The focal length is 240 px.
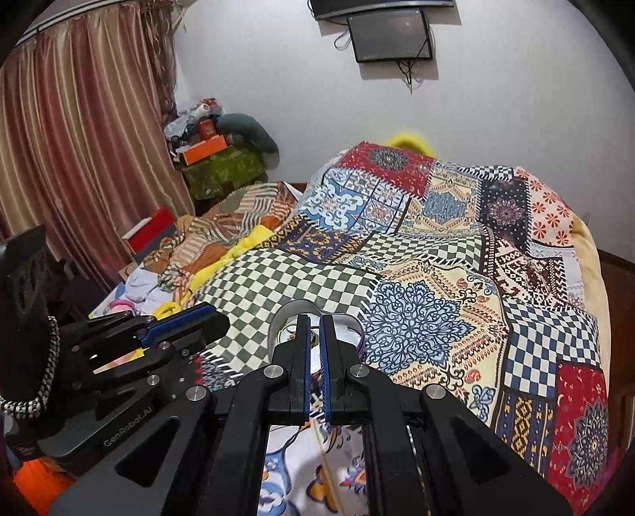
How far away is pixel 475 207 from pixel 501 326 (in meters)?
0.417

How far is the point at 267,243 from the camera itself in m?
0.422

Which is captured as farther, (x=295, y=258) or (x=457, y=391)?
(x=295, y=258)

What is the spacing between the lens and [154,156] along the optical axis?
1397 millimetres

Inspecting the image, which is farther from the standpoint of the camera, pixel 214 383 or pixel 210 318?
pixel 214 383

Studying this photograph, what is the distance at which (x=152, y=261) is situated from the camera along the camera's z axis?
803 millimetres

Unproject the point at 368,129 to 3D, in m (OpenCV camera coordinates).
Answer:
(0.334, -0.757, 1.222)

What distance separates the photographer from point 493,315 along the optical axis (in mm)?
201

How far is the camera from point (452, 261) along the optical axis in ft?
0.995

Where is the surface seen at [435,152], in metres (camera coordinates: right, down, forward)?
(0.687, -0.600, 1.112)

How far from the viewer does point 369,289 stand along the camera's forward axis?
286 millimetres

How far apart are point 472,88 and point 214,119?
58.38 inches

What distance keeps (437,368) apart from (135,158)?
194.5cm

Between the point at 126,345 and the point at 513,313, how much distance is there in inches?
14.77

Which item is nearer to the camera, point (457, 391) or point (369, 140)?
point (457, 391)

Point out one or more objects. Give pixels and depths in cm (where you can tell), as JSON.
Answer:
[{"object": "curtain", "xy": [79, 139]}, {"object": "cluttered stand", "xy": [222, 167], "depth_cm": 140.2}]

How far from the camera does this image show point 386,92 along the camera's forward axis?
102.1 cm

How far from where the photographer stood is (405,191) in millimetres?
537
